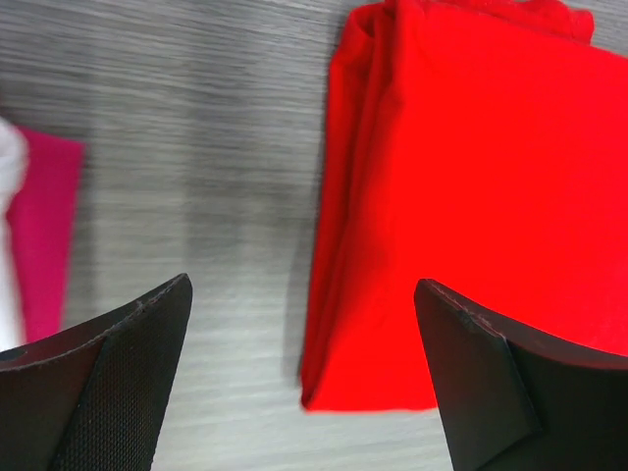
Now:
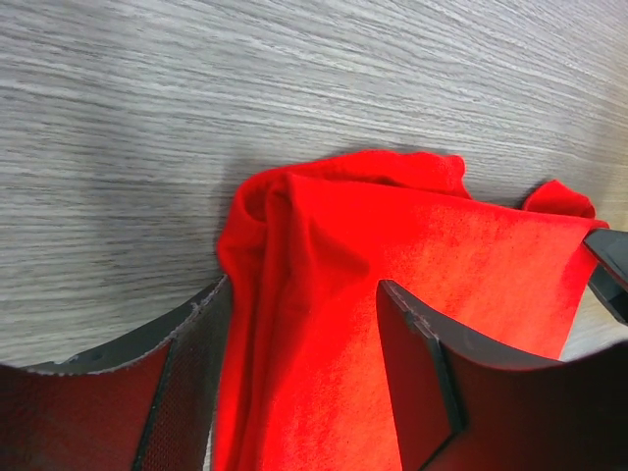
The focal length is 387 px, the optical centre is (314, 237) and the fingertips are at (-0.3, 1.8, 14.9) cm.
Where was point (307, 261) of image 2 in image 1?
[406, 70]
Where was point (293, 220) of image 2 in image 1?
[397, 32]
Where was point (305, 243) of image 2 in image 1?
[406, 53]
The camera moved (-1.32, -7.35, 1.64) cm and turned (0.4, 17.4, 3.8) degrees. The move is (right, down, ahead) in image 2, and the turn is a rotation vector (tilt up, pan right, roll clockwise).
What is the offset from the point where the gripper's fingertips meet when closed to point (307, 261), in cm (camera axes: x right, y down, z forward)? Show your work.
Match in image 1: (406, 70)
Lens distortion: small
With the camera's turn undone = (406, 70) rotated by (-0.4, -17.4, -3.8) degrees = (276, 75)
Parallax in y = 75 − 261 = -186 px
Pixels from centre = 75 − 237 = -162 px
Depth = (focal length × move down − pixels from centre × move ahead) / parallax = (387 × (-7.35) − (-162) × 1.64) / (-186) = (-2844.45 − (-265.68)) / (-186) = -2578.77 / (-186) = 13.9 cm
Right of the camera = (x − centre x) × depth / focal length = (307 − 314) × 13.9 / 387 = -0.3 cm
Down from the camera = (y − centre y) × depth / focal length = (261 − 237) × 13.9 / 387 = 0.9 cm
Offset = (right, down, depth) − fingertips = (-0.3, 0.9, 13.9) − (-0.3, 1.8, 14.9) = (0.0, -0.9, -1.0) cm
If I closed now, would that point be between the fingertips? maybe
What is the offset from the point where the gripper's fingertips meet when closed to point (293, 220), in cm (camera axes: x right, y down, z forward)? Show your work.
Match in image 1: (397, 32)
Lens distortion: small
With the camera's turn undone = (397, 32) rotated by (-0.4, -17.4, -3.8) degrees = (265, 37)
Parallax in y = 37 − 220 = -183 px
Pixels from centre = 37 − 237 = -200 px
Depth = (focal length × move down − pixels from centre × move ahead) / parallax = (387 × (-7.35) − (-200) × 1.64) / (-183) = (-2844.45 − (-328)) / (-183) = -2516.45 / (-183) = 13.8 cm
Right of the camera = (x − centre x) × depth / focal length = (293 − 314) × 13.8 / 387 = -0.7 cm
Down from the camera = (y − centre y) × depth / focal length = (220 − 237) × 13.8 / 387 = -0.6 cm
Offset = (right, down, depth) − fingertips = (-0.7, -0.6, 13.8) − (-0.3, 1.8, 14.9) = (-0.4, -2.4, -1.1) cm
If I closed now, would that point be between the fingertips? no
